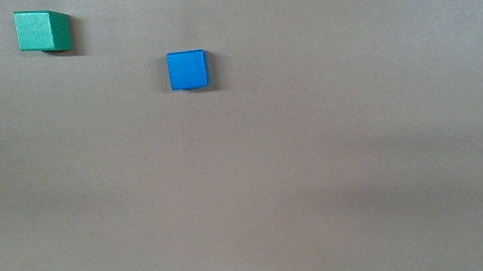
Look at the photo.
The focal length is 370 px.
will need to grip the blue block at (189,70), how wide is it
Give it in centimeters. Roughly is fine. 6 cm.
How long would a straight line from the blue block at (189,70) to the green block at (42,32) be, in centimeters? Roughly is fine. 20 cm.
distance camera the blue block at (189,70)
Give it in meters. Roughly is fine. 0.50 m.
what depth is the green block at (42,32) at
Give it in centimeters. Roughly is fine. 48 cm.
